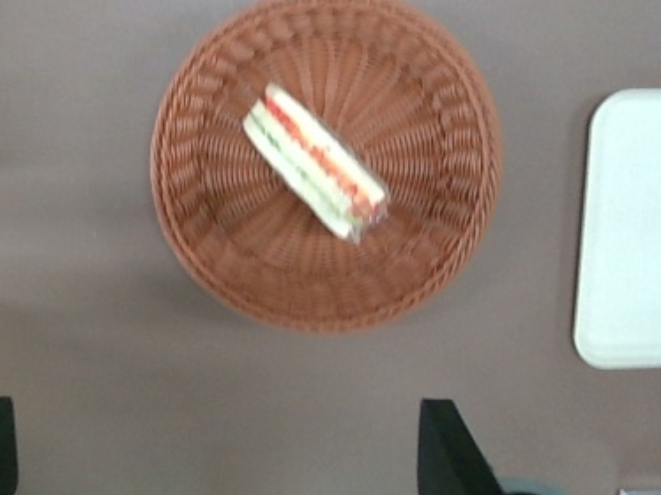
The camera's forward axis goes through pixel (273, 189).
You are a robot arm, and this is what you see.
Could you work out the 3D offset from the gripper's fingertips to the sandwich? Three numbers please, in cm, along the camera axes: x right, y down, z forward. (4.6, -7.4, 36.9)
